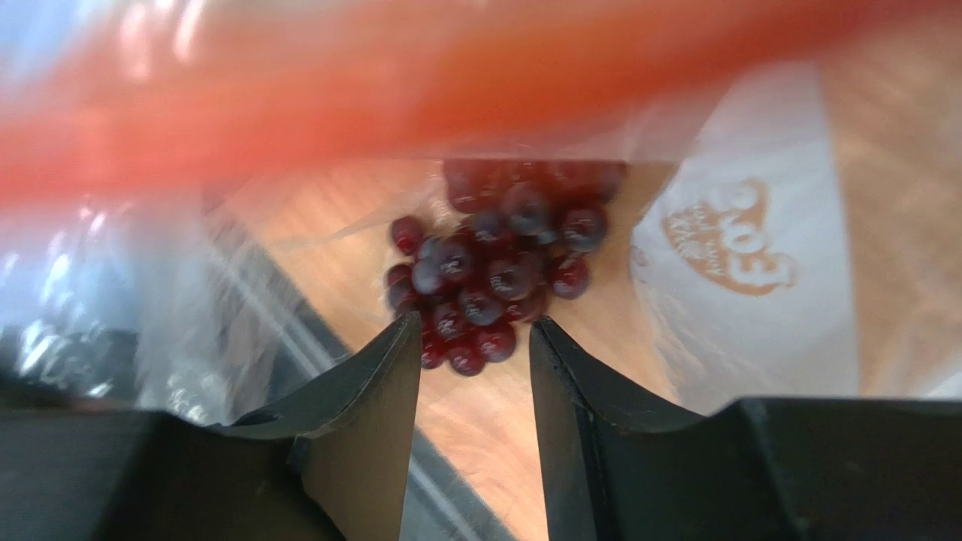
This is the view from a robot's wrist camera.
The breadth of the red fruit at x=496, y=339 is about 2 centimeters.
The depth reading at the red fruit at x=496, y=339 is 22 centimeters.
